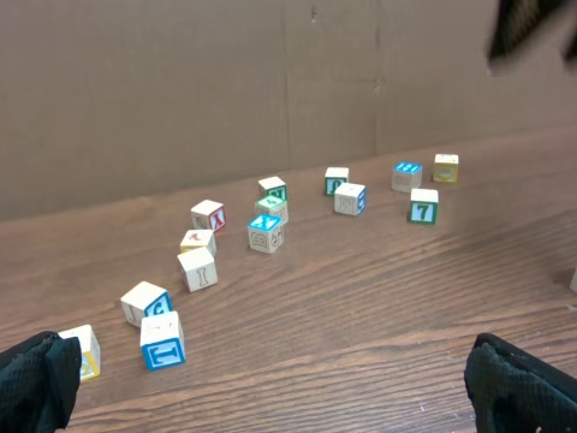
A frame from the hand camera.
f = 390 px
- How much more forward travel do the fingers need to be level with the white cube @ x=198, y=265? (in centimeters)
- 25.3 centimeters
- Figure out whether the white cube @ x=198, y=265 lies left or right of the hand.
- left
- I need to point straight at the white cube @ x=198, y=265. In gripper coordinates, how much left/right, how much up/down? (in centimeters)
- 5.7 centimeters to the left, then 13.9 centimeters down
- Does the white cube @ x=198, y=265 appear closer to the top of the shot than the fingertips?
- yes
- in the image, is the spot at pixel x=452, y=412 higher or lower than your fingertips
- lower
